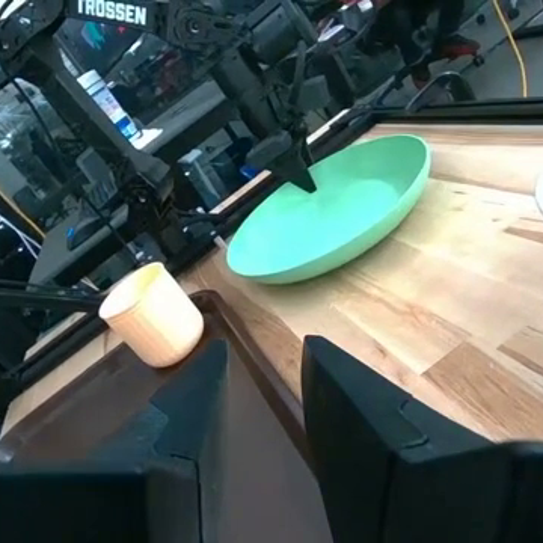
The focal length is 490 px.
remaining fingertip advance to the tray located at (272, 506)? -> 145 millimeters
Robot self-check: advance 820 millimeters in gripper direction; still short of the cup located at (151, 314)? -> No
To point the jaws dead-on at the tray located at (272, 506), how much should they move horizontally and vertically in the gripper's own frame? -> Right: 26 millimeters and down: 197 millimeters
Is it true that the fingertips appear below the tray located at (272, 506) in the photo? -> No
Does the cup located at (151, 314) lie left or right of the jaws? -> Left
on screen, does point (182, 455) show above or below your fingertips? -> Below
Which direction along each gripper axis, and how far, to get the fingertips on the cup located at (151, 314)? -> Left: 76 millimeters, down: 163 millimeters and forward: 360 millimeters
